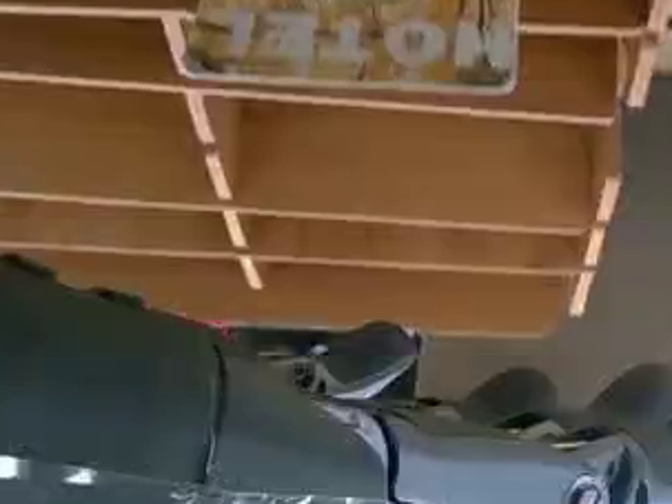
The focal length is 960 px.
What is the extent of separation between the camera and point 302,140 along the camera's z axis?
28.2 centimetres

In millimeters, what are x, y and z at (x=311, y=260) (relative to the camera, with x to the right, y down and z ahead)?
(-6, 2, 298)

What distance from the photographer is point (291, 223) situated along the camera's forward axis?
30.0 cm

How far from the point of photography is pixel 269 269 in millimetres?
316

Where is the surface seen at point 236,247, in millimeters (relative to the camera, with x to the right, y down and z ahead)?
(-28, -2, 297)

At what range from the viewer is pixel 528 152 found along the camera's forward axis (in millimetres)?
274

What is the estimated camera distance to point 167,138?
27.8 cm

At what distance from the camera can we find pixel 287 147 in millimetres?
281

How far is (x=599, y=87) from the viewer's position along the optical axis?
22.4 centimetres

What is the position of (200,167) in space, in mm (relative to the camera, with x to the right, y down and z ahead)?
(-36, -24, 275)

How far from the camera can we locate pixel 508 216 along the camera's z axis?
26.6 centimetres

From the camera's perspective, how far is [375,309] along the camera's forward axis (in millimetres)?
315
